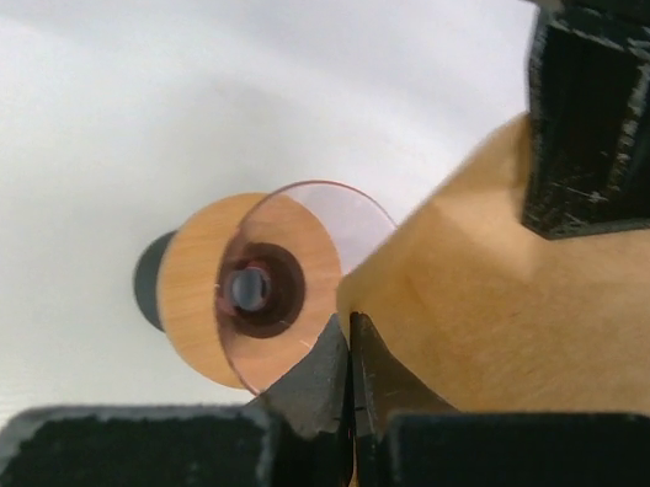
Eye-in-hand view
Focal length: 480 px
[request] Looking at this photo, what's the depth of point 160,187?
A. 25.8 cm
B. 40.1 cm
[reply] B
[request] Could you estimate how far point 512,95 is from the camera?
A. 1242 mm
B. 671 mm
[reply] B
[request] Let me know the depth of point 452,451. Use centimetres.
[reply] 3.0 cm
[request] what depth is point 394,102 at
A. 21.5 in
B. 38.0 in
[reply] A
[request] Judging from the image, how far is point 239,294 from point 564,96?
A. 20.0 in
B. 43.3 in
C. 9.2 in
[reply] C
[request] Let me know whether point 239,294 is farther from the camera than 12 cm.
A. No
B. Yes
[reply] B
